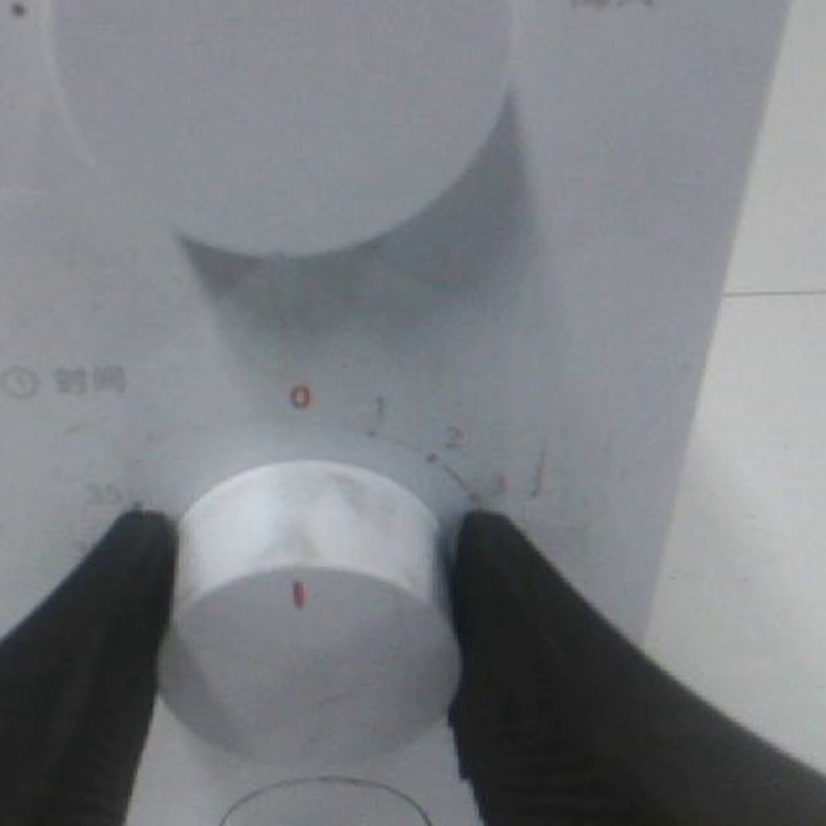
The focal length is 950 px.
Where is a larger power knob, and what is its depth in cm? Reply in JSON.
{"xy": [281, 71], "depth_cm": 7.6}
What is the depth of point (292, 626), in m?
0.11
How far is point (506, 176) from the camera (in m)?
0.10
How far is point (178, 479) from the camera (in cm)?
11.7
